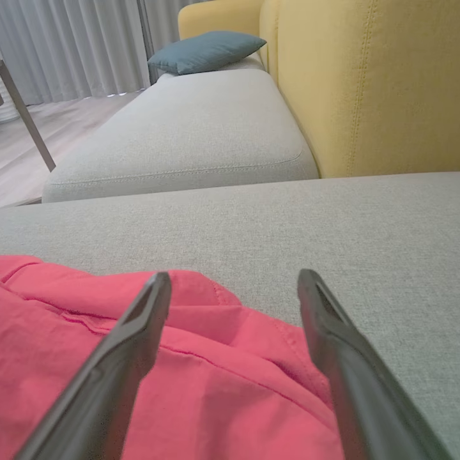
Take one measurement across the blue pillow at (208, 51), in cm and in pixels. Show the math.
Actual size ~ 52.5 cm
Edge pixels: (156, 67), (257, 37)
Apparent size = sqrt((257 - 156)**2 + (67 - 37)**2) = 105 px
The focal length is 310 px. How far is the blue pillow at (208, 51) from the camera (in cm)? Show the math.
Distance from the camera = focal length * actual size / apparent size = 310 * 52.5 / 105 = 155.0 cm
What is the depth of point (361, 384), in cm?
6.8
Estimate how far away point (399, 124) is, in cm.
46.2
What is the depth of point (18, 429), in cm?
16.2
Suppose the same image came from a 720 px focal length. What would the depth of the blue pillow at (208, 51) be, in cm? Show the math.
Distance from the camera = focal length * actual size / apparent size = 720 * 52.5 / 105 = 360.0 cm
